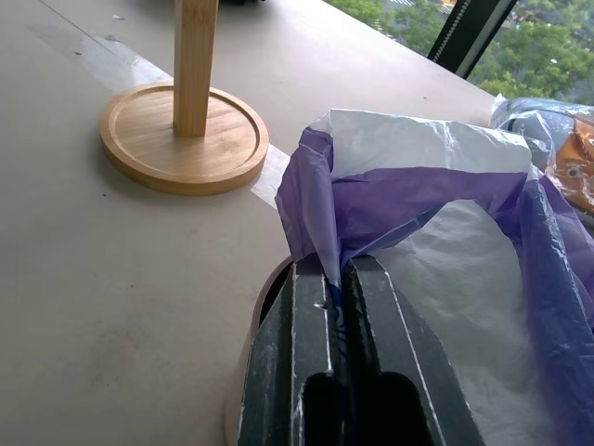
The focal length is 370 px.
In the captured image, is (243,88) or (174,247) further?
(243,88)

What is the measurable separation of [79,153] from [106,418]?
0.580ft

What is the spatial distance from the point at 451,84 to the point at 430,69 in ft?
0.135

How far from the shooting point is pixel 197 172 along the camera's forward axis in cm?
25.9

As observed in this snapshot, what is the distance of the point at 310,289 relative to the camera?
2.82 inches

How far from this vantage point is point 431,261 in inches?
4.63

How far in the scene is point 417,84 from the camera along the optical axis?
0.499m

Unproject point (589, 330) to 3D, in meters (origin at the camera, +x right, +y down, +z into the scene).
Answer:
(0.068, 0.025, 0.082)

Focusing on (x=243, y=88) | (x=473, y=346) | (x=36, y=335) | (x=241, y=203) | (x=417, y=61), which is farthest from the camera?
(x=417, y=61)

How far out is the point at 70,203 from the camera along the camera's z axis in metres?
0.224

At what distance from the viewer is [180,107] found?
0.263 m

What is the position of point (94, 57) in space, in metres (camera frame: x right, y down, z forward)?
(-0.184, -0.154, 0.338)

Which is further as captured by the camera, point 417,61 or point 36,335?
point 417,61

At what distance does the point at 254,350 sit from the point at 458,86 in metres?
0.581

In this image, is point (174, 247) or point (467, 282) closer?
point (467, 282)

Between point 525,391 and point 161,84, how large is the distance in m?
0.329

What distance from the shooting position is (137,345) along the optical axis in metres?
0.179

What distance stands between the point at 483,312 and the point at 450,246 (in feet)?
0.078

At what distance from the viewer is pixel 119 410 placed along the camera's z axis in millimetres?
160

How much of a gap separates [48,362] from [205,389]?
0.072 m

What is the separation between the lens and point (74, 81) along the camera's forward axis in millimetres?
305

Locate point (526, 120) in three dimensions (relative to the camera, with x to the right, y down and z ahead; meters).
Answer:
(0.227, -0.099, 0.351)

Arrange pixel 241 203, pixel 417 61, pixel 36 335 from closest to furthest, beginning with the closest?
pixel 36 335 < pixel 241 203 < pixel 417 61
